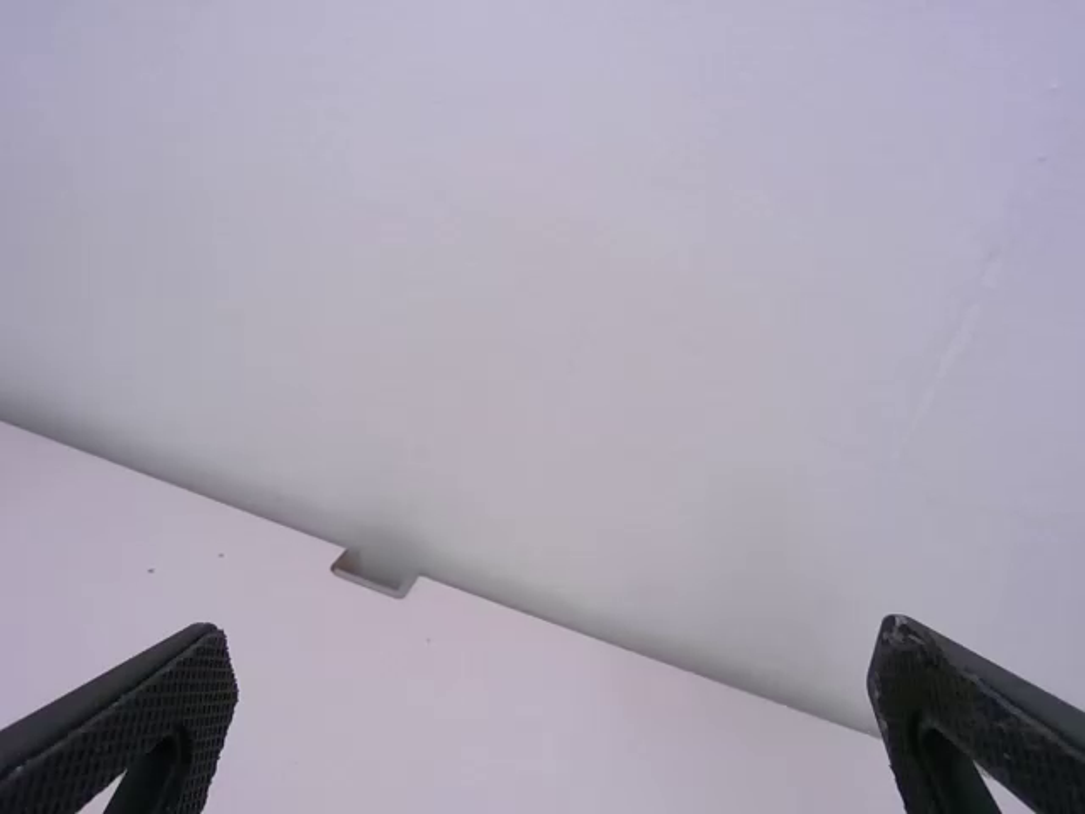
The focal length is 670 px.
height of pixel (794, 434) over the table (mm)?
Around 208 millimeters.
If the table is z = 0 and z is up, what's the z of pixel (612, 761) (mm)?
Around 0 millimeters.
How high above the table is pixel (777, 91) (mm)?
Around 394 millimeters.
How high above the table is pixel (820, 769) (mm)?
Around 0 millimeters.
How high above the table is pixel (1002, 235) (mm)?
Around 352 millimeters.
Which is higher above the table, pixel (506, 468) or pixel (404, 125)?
Pixel (404, 125).
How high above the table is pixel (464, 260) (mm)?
Around 257 millimeters.
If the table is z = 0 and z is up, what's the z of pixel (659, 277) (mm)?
Around 281 millimeters.
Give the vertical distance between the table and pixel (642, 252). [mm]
Around 293 millimeters.
